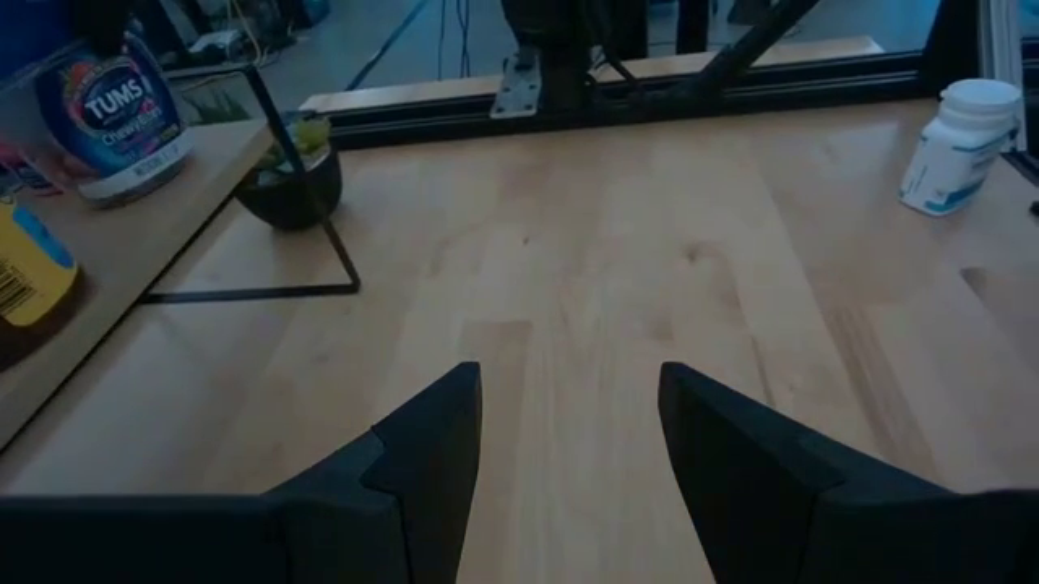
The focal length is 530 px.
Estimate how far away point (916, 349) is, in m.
0.303
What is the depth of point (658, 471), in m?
0.274
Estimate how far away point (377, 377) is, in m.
0.351
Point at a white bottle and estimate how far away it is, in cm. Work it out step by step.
Position in the image: (958, 146)
Edges: (923, 127), (993, 162)
Size in pixels = √((993 - 923)² + (162 - 127)²) = 78 px
True size ≈ 5.1 cm
Depth = focal length × true size / size in pixels = 530 × 5.1 / 78 = 34.7 cm
